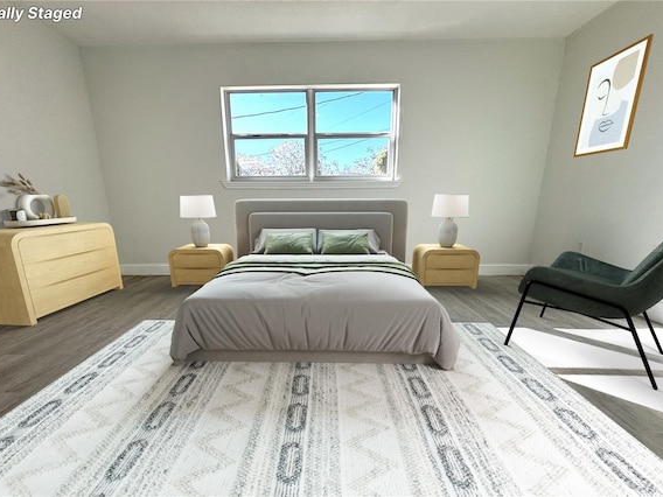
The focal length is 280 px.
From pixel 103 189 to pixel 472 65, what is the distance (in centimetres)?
512

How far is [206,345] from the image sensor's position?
5.84ft

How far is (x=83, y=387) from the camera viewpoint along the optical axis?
1.58 meters

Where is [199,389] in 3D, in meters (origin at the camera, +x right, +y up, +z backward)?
(-0.78, -0.82, -1.59)

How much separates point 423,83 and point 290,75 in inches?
66.6

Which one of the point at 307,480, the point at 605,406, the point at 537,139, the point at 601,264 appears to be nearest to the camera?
the point at 307,480

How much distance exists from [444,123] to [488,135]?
60cm

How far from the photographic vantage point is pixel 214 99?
3.56 meters

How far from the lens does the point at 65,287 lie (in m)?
2.61

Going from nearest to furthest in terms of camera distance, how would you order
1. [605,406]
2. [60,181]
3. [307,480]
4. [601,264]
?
[307,480] → [605,406] → [601,264] → [60,181]

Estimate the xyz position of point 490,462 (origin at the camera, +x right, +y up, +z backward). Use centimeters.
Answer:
(66, -89, -119)

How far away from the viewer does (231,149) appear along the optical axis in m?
3.78

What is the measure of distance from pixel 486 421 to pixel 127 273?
455 cm

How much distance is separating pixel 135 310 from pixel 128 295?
569 mm

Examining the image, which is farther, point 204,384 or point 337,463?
point 204,384

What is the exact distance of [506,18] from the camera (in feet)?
10.1

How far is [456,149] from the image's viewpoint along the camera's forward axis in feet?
12.3

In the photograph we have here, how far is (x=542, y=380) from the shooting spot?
1.73 m

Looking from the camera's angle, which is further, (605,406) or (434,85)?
(434,85)

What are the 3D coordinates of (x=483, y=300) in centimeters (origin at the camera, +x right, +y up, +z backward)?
(163, -56, -307)

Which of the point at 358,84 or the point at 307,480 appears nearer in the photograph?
the point at 307,480

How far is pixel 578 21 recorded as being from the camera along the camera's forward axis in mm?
3173

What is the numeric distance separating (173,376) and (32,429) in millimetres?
621
